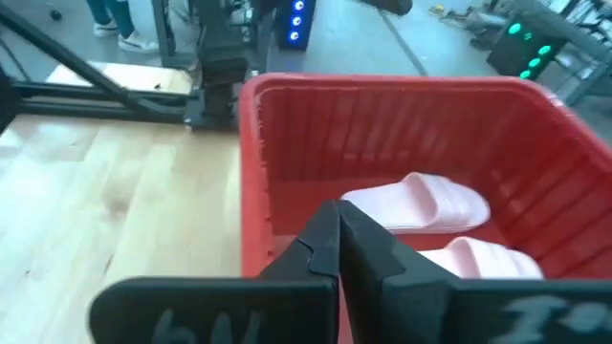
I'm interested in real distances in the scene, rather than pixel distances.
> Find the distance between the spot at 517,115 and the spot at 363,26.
Around 132.7 in.
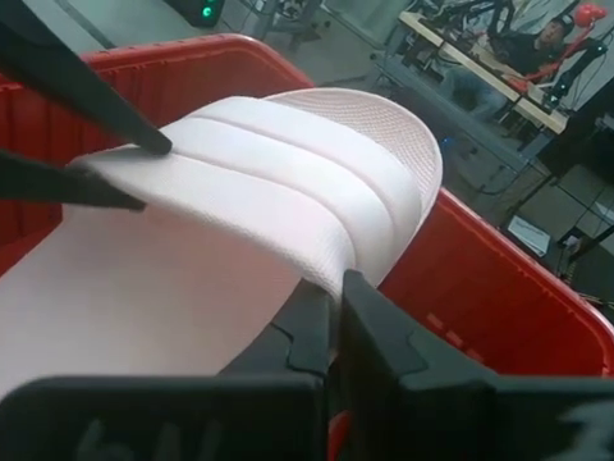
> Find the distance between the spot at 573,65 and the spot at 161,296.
Around 133.4 in.
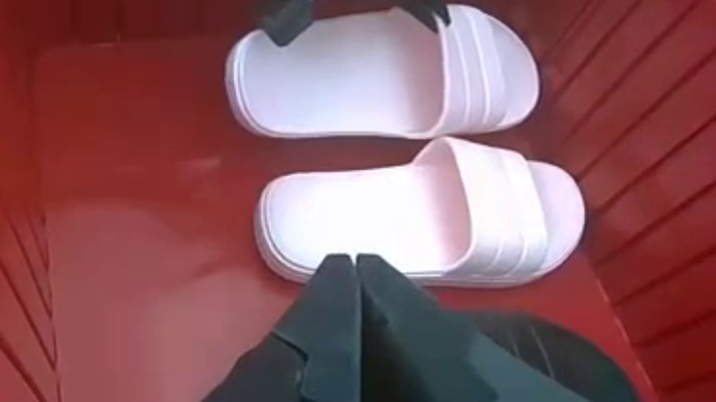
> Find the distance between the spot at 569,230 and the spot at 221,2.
Around 12.6 in.
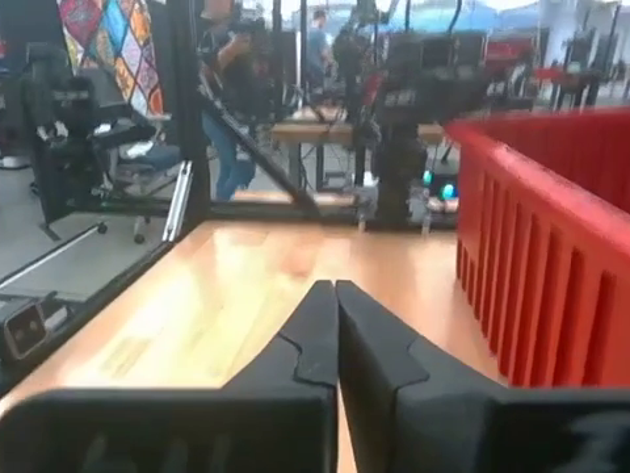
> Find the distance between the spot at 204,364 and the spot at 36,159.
Around 20.3 in.
